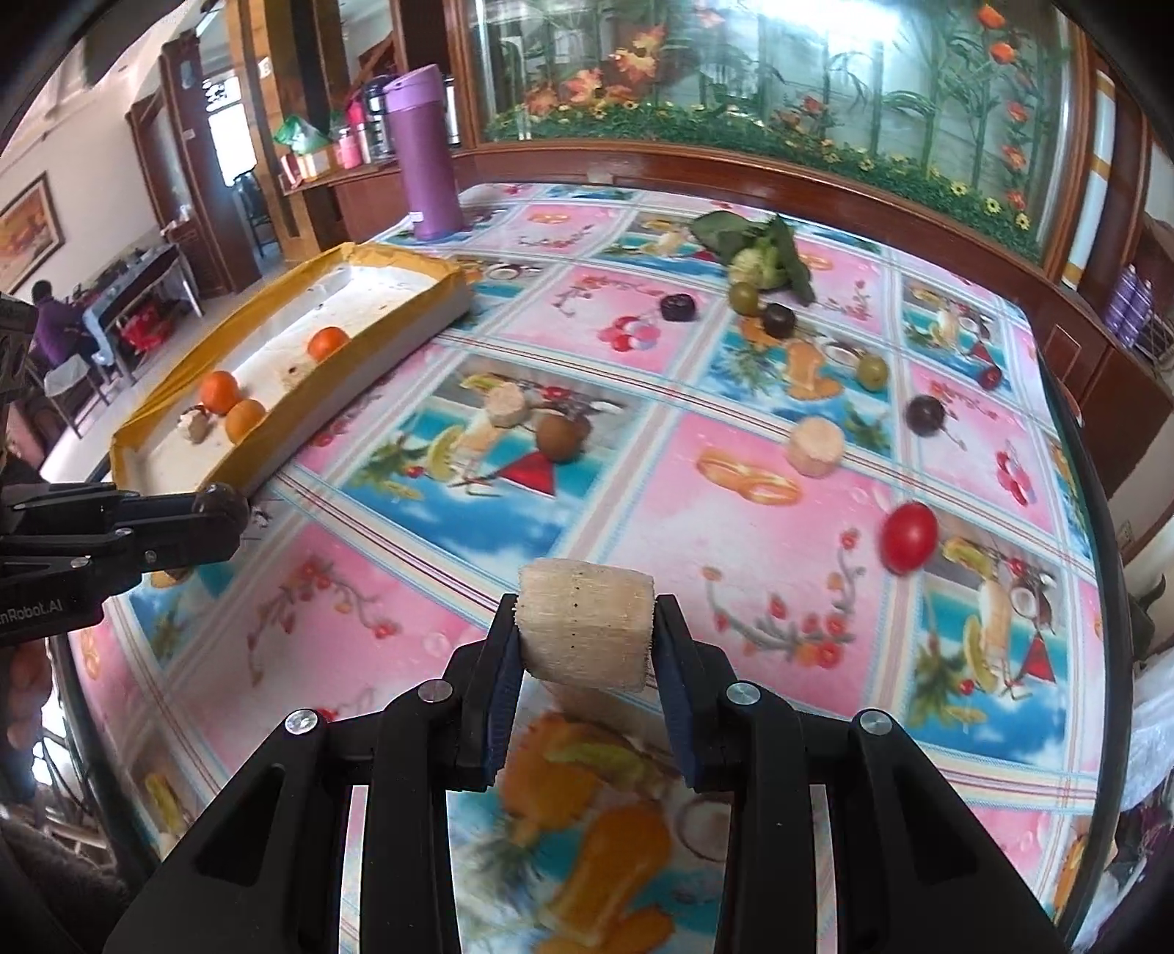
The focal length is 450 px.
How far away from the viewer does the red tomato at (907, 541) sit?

approx. 15.9 centimeters

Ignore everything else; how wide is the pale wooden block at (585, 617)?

approx. 3.2 centimeters

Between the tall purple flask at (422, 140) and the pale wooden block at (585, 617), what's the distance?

approx. 52.5 centimeters

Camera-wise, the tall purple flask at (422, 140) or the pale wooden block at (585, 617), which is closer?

the pale wooden block

